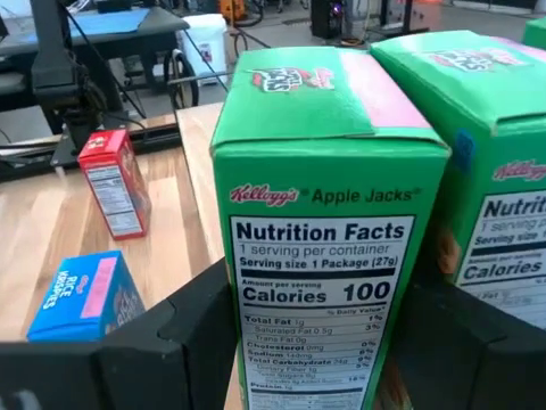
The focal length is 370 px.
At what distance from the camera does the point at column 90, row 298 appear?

I'd say 24.0cm.

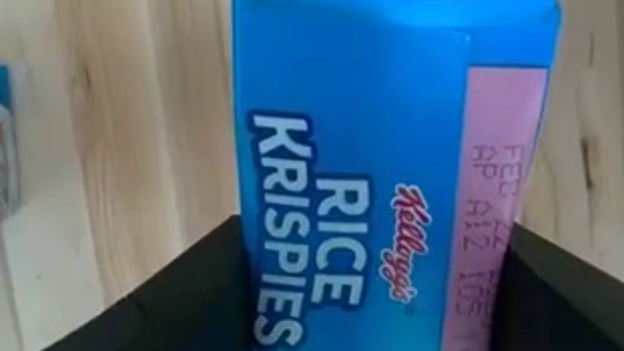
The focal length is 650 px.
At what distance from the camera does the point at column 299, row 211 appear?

I'd say 8.9cm.

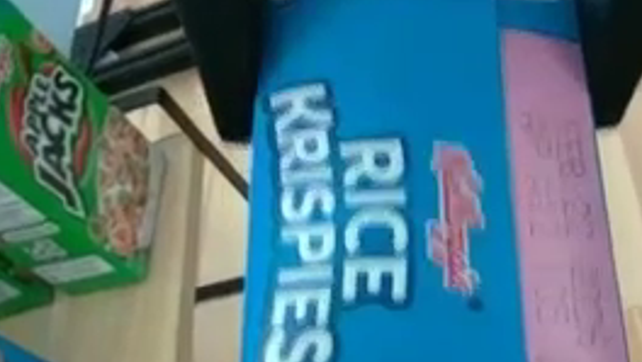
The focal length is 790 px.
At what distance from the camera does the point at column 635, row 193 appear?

I'd say 44.6cm.

